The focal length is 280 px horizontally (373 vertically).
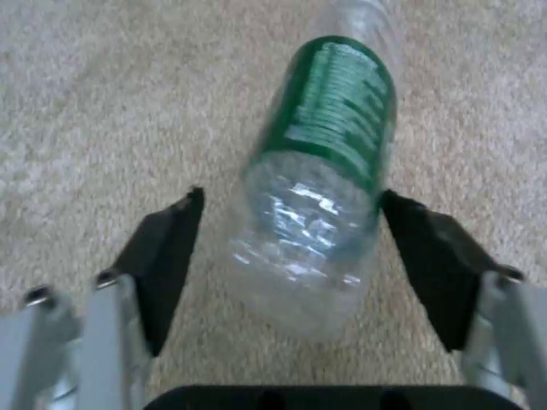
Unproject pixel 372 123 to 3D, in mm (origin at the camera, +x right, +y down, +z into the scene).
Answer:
(40, -26, 114)

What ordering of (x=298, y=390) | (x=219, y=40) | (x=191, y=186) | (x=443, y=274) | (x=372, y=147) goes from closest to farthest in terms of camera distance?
(x=298, y=390) < (x=443, y=274) < (x=372, y=147) < (x=191, y=186) < (x=219, y=40)

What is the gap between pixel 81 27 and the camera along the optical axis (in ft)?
0.562

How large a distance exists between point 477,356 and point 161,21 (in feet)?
0.683

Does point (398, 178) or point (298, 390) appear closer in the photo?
point (298, 390)

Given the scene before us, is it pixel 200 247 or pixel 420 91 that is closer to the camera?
pixel 200 247

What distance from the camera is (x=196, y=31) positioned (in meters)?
0.182

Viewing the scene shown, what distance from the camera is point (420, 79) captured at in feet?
0.633

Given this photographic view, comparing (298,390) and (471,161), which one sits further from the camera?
(471,161)

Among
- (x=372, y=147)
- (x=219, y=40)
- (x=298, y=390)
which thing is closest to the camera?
(x=298, y=390)

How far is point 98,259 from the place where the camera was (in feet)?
0.411

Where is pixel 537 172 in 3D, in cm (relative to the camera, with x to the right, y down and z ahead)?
(16.8, -1.6, 17.5)

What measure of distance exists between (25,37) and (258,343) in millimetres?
190

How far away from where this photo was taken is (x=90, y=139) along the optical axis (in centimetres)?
14.5

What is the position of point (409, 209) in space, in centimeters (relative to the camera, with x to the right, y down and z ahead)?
(5.3, 0.1, 10.7)

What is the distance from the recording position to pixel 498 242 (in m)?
0.154

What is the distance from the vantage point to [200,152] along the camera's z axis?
151 millimetres

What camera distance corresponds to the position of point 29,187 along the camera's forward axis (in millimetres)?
133

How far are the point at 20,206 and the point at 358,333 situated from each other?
0.165 m

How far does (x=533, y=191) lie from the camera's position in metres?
0.170

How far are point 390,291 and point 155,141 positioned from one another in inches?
5.35

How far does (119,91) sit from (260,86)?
8.2 centimetres

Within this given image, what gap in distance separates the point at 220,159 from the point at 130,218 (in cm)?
5.0
